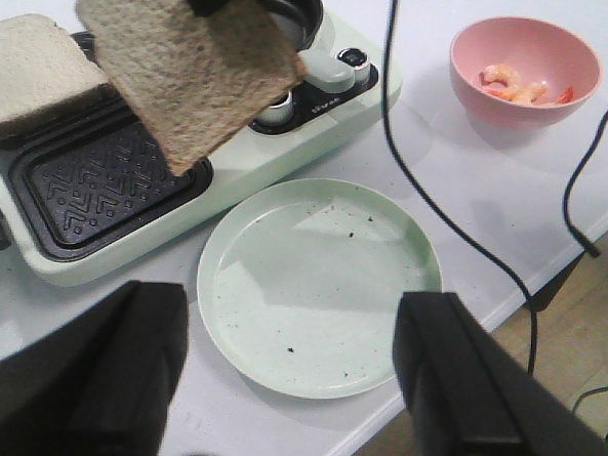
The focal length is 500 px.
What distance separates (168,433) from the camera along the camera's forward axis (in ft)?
1.13

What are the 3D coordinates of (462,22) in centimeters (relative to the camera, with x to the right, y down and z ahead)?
(18.9, -24.5, 59.6)

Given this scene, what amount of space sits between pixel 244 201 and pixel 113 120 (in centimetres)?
13.3

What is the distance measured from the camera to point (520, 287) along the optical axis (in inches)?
15.82

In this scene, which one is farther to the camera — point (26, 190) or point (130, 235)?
point (26, 190)

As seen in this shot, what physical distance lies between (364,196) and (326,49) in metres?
0.15

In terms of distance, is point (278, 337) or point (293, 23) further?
point (293, 23)

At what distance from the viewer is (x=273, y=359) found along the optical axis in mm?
365

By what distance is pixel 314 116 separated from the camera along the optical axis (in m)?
0.42

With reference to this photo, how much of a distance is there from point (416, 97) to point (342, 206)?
0.17 metres

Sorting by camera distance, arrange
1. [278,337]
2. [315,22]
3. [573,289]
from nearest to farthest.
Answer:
1. [278,337]
2. [315,22]
3. [573,289]

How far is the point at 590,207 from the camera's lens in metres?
0.44

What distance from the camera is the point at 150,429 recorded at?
84 millimetres

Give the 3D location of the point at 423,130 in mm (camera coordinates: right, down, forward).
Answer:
(119, -97, 498)

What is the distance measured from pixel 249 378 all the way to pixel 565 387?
0.99 m

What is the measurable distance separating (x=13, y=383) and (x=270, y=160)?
0.34m

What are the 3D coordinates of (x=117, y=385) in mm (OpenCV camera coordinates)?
(-30, 25, 81)

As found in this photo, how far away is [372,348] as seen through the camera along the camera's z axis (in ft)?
1.21

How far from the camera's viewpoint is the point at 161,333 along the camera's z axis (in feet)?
0.31

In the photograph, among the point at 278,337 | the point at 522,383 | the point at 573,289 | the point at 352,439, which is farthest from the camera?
the point at 573,289

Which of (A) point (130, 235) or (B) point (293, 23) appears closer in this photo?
(A) point (130, 235)

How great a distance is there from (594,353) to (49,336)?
1307mm

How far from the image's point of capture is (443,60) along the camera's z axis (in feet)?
1.82
